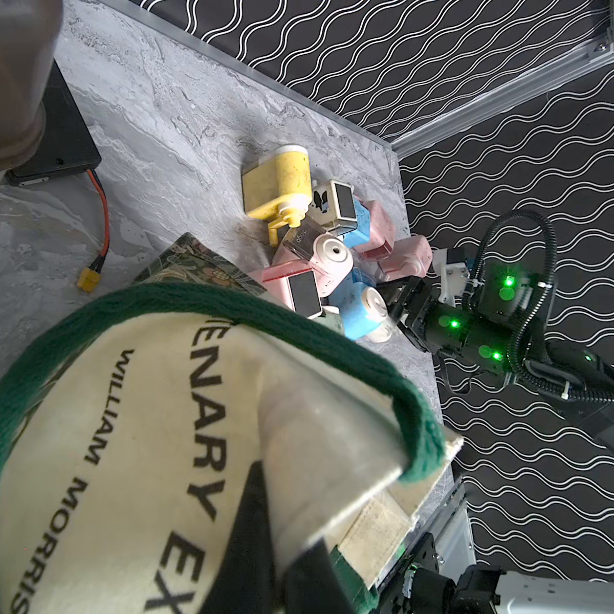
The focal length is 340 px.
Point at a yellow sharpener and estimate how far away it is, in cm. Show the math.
Position in the image: (276, 182)
Edges: (251, 216), (309, 167)
Size in pixels = √((309 − 251)² + (216 − 167)²) = 76 px
True size ≈ 8.9 cm
Distance = focal length × true size ÷ size in pixels = 340 × 8.9 ÷ 76 = 39.8 cm
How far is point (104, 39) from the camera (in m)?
0.337
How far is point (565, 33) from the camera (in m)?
0.555
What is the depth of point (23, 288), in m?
0.258
